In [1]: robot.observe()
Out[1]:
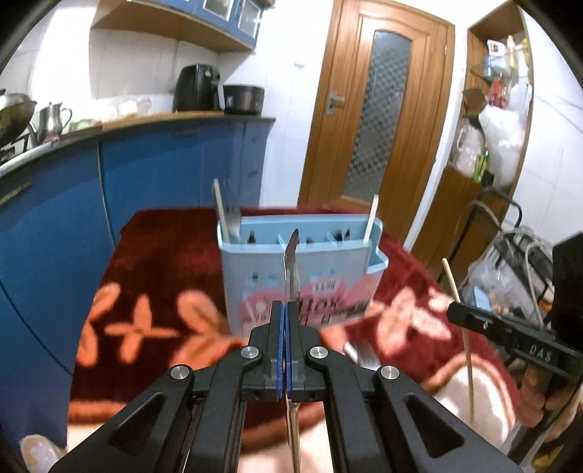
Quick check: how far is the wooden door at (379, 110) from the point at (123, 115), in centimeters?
139.8 centimeters
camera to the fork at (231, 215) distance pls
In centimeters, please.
21.5 centimeters
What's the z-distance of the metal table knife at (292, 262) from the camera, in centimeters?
12.4 centimeters
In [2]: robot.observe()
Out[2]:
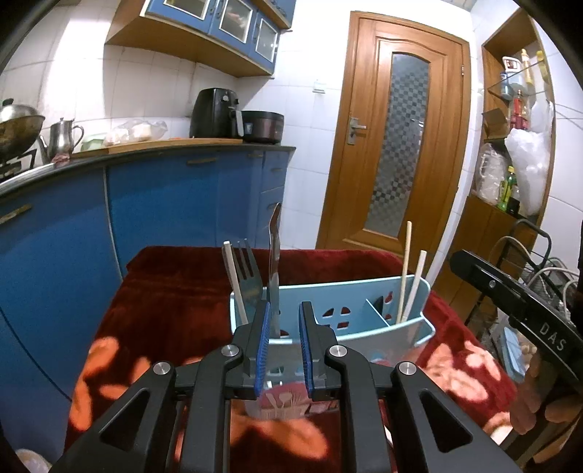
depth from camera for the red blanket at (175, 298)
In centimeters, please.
29.0 centimeters
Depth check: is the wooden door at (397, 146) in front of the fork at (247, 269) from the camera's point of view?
nope
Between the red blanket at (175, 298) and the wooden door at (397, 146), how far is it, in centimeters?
143.4 centimeters
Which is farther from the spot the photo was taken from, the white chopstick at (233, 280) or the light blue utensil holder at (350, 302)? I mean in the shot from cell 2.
the light blue utensil holder
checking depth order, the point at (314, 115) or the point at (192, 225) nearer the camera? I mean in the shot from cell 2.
the point at (192, 225)
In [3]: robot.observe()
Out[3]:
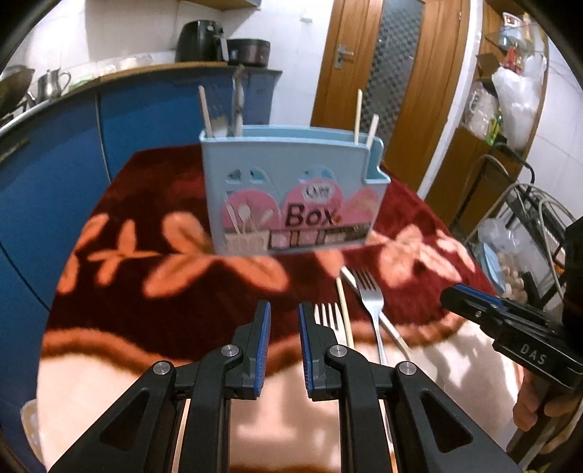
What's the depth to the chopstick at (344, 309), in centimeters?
18.6 centimeters
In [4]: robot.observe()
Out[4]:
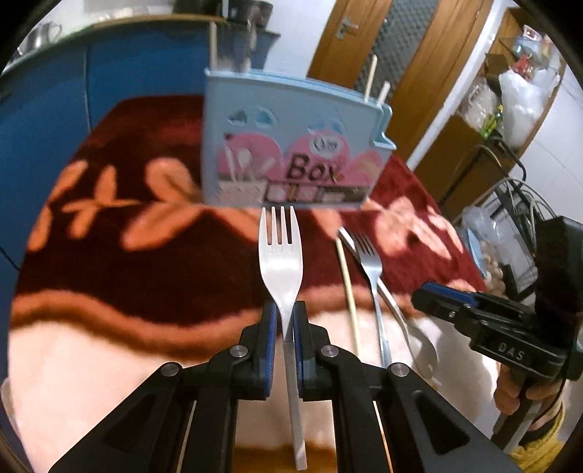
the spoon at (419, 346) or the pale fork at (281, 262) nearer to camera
the pale fork
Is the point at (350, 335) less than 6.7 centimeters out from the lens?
nope
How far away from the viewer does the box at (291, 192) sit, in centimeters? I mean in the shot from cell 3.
18.9 centimeters
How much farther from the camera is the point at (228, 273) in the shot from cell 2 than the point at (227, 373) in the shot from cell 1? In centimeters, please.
8.6 centimeters
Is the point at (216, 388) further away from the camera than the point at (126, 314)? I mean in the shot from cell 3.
nope
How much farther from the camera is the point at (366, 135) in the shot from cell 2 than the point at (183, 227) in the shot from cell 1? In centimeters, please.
82.9 centimeters
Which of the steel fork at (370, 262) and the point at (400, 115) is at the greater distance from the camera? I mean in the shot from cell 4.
the point at (400, 115)
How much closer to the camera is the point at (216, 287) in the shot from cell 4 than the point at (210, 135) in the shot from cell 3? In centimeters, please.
3.4 centimeters
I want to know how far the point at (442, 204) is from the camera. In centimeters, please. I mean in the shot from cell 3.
105.2 centimeters
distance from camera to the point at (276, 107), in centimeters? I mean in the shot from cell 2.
133.1 centimeters
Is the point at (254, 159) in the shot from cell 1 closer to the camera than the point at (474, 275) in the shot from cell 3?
nope
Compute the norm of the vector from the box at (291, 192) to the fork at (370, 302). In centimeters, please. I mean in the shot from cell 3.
12.0 centimeters
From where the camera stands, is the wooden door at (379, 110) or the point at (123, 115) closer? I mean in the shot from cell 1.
the point at (123, 115)
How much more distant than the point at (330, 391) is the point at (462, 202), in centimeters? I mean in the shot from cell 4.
47.9 centimeters
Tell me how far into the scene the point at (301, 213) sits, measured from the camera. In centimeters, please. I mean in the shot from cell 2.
159.3 centimeters
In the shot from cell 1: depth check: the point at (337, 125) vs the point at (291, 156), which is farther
the point at (291, 156)
